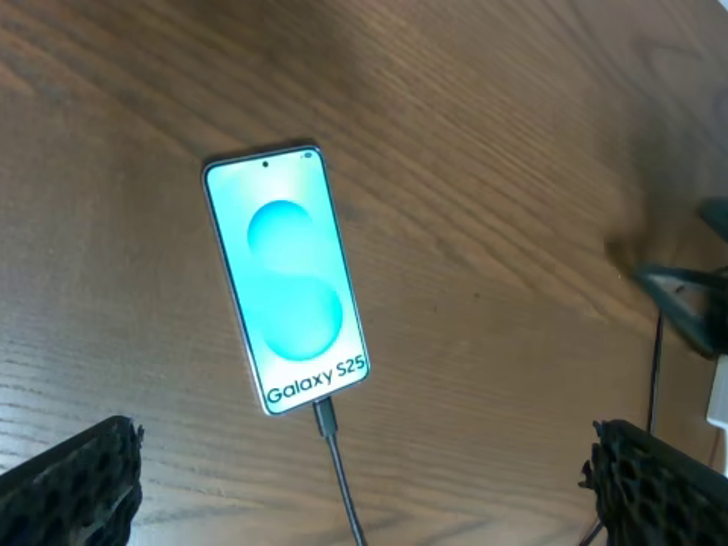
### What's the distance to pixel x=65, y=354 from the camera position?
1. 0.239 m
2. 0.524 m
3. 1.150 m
1

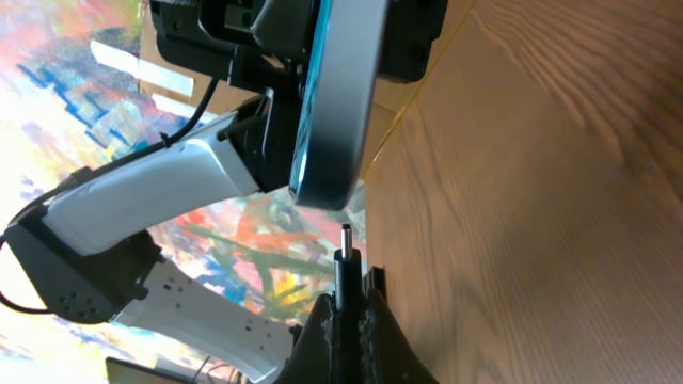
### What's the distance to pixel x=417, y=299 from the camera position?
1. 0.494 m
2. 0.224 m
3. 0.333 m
1

